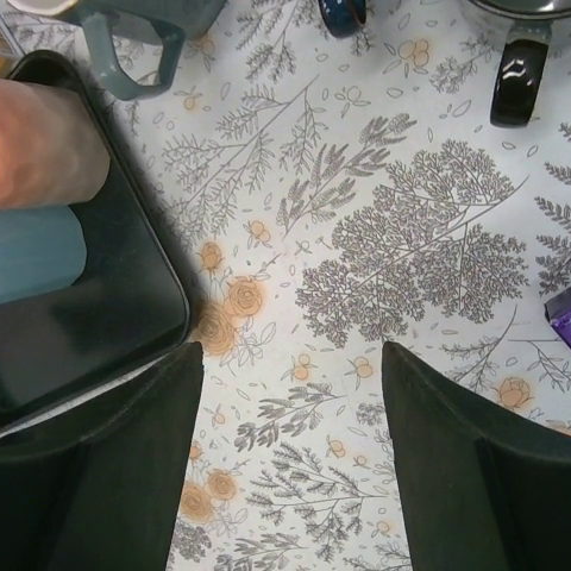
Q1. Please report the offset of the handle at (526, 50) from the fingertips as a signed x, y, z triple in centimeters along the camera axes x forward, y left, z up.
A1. [2.0, -8.6, 10.7]

